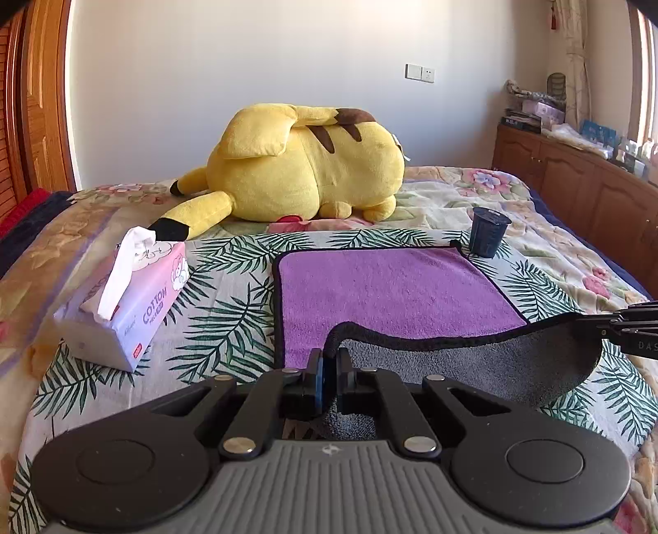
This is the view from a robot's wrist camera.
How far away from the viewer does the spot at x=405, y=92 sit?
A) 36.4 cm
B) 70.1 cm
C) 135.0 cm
C

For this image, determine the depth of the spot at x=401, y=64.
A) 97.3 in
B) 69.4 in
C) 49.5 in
C

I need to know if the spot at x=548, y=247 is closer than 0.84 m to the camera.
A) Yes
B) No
A

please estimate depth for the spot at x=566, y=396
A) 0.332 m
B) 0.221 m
B

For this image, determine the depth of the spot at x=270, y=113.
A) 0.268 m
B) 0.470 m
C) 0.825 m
B

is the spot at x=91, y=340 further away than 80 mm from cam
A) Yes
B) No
A

